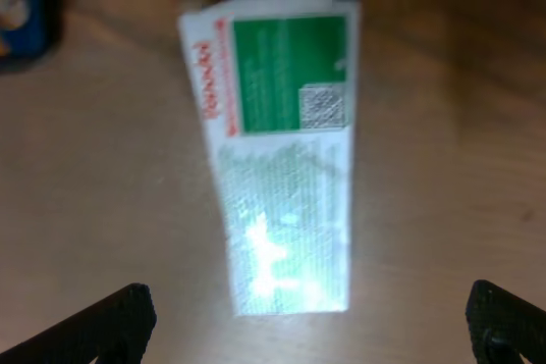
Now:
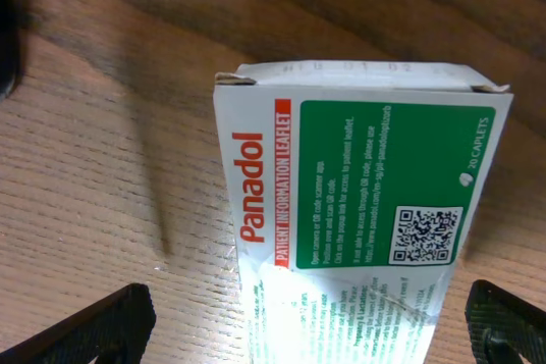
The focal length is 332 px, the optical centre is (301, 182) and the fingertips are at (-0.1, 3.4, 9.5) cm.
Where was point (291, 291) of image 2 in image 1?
[239, 154]
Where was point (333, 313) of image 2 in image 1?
[269, 170]
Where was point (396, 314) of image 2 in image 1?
[312, 170]
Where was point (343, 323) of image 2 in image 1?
[277, 178]
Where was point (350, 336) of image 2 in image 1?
[284, 189]
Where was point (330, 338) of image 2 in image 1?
[270, 191]
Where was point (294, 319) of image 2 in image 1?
[244, 176]
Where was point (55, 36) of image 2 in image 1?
[84, 10]
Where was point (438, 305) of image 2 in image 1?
[344, 163]
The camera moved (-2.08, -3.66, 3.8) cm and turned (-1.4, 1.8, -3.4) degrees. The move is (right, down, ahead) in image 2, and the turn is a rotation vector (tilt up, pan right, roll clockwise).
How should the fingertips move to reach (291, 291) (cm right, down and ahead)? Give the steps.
Same point in image 1: (239, 154)
Lens distortion: small
Without the rotation = (239, 154) rotated by (1.4, -1.8, 3.4) degrees = (230, 142)
Parallax in y = 142 - 291 = -149 px
Pixels from centre = 142 - 182 = -40 px
Depth = (focal length * move down - pixels from centre * move ahead) / parallax = (332 * (-3.66) - (-40) * 3.8) / (-149) = (-1215.12 - (-152)) / (-149) = -1063.12 / (-149) = 7.1 cm
Right of the camera = (x - centre x) * depth / focal length = (291 - 301) * 7.1 / 332 = -0.2 cm
Down from the camera = (y - centre y) * depth / focal length = (291 - 182) * 7.1 / 332 = 2.3 cm
Offset = (right, down, depth) - fingertips = (-0.2, 2.3, 7.1) - (-0.1, 3.4, 9.5) = (-0.1, -1.1, -2.4) cm
Is that point where the fingertips would close? no
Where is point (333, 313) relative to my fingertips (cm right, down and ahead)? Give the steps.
Same point in image 1: (269, 170)
Lens distortion: small
Without the rotation = (269, 170) rotated by (1.4, -1.8, 3.4) degrees = (259, 160)
Parallax in y = 160 - 313 = -153 px
Pixels from centre = 160 - 182 = -22 px
Depth = (focal length * move down - pixels from centre * move ahead) / parallax = (332 * (-3.66) - (-22) * 3.8) / (-153) = (-1215.12 - (-83.6)) / (-153) = -1131.52 / (-153) = 7.4 cm
Right of the camera = (x - centre x) * depth / focal length = (333 - 301) * 7.4 / 332 = 0.7 cm
Down from the camera = (y - centre y) * depth / focal length = (313 - 182) * 7.4 / 332 = 2.9 cm
Offset = (right, down, depth) - fingertips = (0.7, 2.9, 7.4) - (-0.1, 3.4, 9.5) = (0.8, -0.5, -2.1) cm
Is that point where the fingertips would close? maybe
